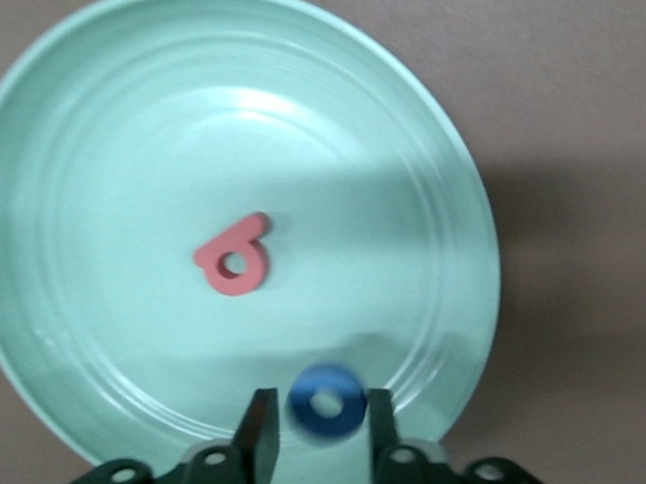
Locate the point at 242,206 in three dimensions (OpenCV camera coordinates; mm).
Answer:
(-30, -14, 190)

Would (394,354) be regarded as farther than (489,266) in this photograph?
Yes

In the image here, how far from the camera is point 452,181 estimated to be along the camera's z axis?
0.158 m

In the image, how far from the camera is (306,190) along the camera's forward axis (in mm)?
184

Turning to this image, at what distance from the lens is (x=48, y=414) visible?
0.678ft

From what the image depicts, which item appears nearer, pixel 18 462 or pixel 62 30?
pixel 62 30

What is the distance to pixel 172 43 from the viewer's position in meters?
0.171

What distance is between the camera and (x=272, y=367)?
8.08 inches

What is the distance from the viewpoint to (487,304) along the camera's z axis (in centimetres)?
16.2

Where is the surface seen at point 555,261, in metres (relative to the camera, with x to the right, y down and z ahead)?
(0.085, 0.007, 0.178)

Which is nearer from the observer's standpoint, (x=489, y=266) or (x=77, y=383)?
(x=489, y=266)

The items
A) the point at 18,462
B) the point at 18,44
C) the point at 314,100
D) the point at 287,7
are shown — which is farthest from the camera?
the point at 18,462

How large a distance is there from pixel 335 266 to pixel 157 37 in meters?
0.102

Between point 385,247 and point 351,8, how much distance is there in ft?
0.279

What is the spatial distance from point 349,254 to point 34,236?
0.124 meters

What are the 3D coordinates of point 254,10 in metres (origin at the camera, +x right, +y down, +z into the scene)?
(-0.021, -0.073, 0.156)

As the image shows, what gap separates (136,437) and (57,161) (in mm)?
116

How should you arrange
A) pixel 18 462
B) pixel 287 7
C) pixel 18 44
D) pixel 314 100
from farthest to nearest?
pixel 18 462 > pixel 18 44 > pixel 314 100 > pixel 287 7

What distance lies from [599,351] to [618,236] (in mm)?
45

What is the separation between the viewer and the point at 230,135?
0.184 m

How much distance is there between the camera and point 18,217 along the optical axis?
196 millimetres

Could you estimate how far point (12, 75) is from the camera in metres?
0.171

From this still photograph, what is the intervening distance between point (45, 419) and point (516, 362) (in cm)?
18.8
